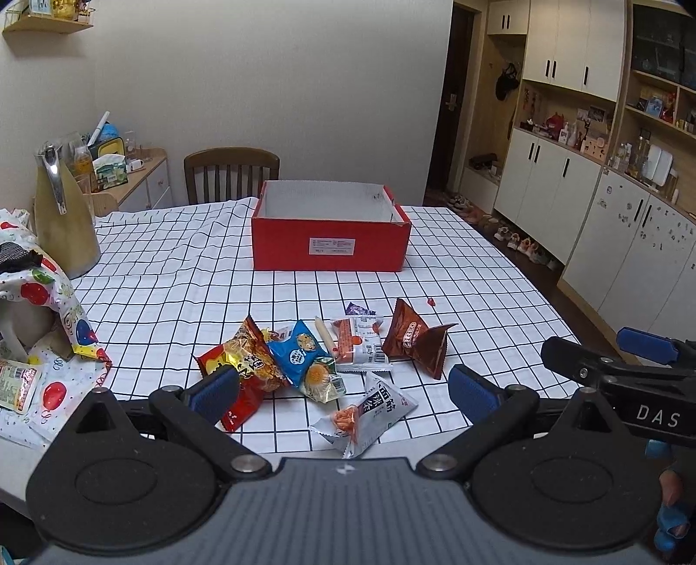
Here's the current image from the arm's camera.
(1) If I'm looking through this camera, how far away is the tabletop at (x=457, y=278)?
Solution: It's about 616 mm away.
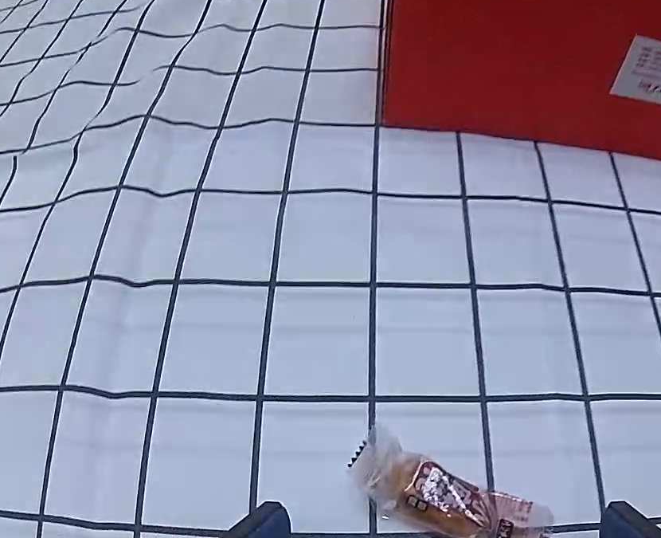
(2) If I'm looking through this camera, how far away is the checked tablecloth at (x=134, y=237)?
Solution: It's about 239 mm away.
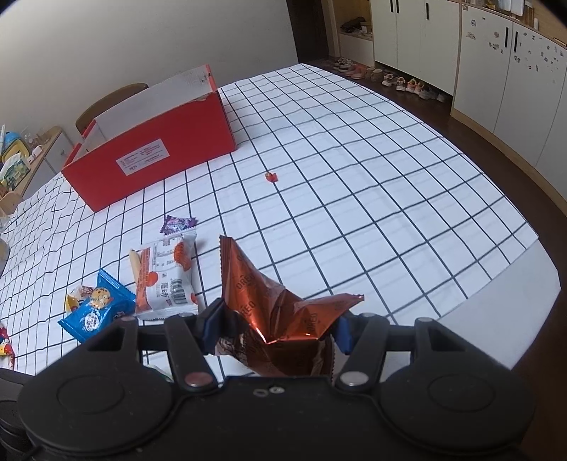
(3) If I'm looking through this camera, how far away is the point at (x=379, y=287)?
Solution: It's about 221 mm away.
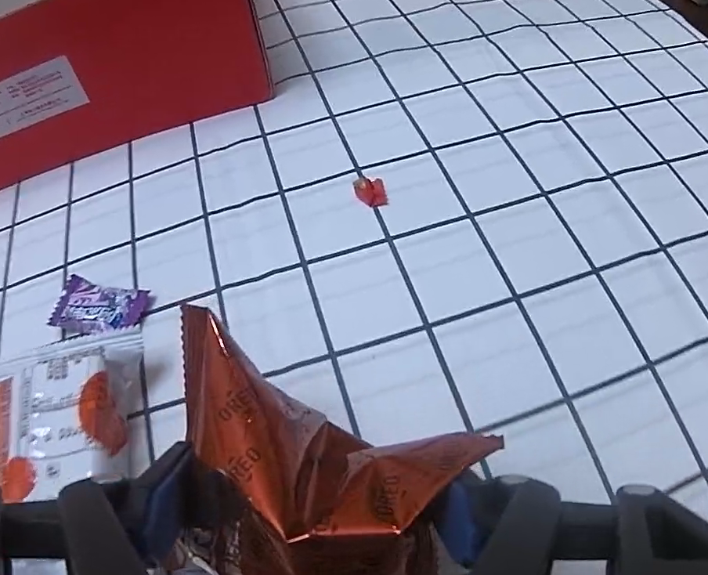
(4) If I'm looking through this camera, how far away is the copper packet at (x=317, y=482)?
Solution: It's about 113 mm away.
